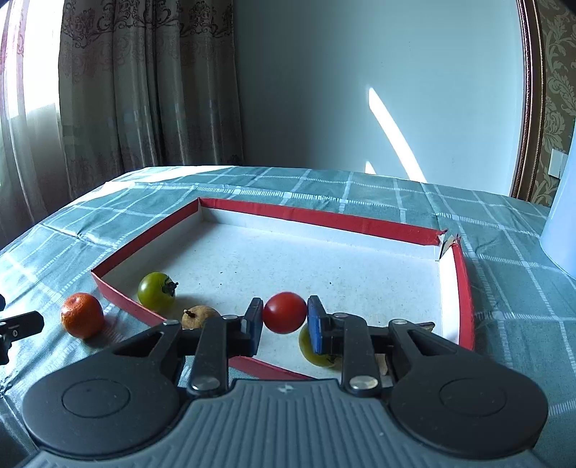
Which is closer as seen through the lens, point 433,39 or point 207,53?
point 433,39

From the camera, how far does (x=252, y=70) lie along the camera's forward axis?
1.076 meters

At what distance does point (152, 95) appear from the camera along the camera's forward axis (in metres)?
0.830

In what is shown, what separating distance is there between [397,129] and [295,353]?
3.118 feet

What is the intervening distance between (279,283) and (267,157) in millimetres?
1109

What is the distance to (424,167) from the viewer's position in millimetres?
884

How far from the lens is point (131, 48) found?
0.623m

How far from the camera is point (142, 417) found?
0.041 meters

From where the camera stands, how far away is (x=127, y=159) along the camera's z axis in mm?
816

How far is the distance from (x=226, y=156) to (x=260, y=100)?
0.328 m

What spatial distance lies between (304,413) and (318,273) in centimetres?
21.2

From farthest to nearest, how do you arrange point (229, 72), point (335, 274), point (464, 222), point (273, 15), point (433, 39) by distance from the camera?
point (229, 72) > point (273, 15) > point (433, 39) > point (464, 222) > point (335, 274)

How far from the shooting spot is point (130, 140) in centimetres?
78.2

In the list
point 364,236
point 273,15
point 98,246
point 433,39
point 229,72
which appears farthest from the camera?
point 229,72

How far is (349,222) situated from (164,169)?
546 mm

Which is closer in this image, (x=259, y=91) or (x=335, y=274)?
(x=335, y=274)

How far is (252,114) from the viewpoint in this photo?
119.0 cm

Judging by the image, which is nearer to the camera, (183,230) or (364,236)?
(364,236)

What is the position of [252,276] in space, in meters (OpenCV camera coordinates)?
(-0.030, 0.035, 0.256)

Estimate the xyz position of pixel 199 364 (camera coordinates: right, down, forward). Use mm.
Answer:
(-22, 33, 63)

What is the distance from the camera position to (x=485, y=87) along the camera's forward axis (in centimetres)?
61.1

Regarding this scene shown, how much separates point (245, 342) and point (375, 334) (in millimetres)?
46

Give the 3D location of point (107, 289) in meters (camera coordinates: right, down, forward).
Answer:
(-0.158, 0.045, 0.200)
